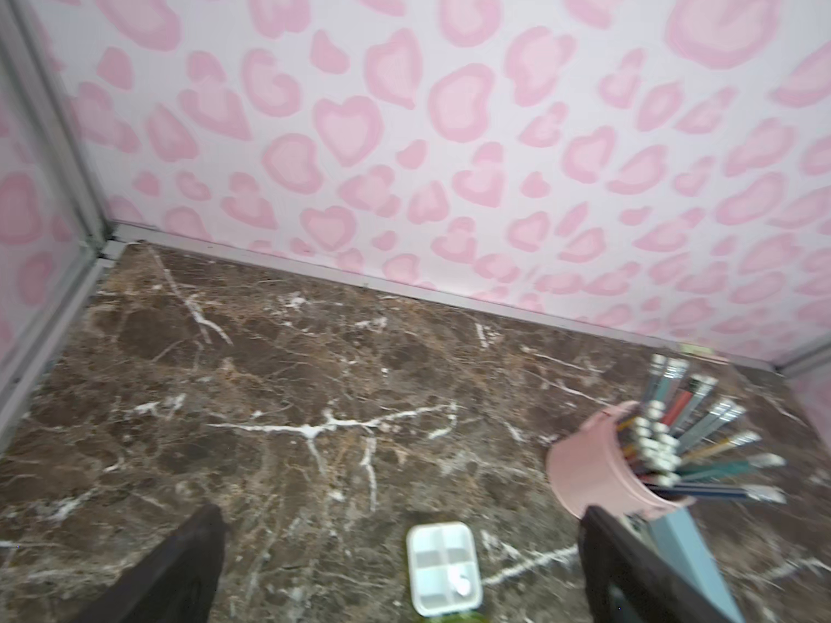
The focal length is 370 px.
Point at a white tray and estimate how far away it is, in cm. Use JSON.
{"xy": [443, 559], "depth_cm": 34.9}
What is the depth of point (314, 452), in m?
0.387
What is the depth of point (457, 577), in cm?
34.5
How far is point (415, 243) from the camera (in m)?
0.515
